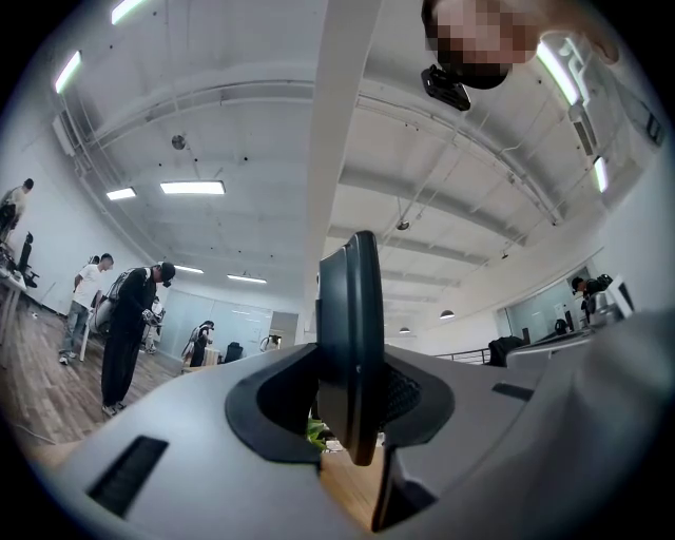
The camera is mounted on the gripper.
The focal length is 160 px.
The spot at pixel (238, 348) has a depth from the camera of 456 cm.
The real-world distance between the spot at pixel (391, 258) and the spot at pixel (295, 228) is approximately 287 cm.
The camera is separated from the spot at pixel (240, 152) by 208 cm.
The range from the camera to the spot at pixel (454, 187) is 239 cm.
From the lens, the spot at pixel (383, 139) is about 190 cm away.
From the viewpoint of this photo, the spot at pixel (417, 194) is 207 cm away.
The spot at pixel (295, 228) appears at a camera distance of 373 cm.
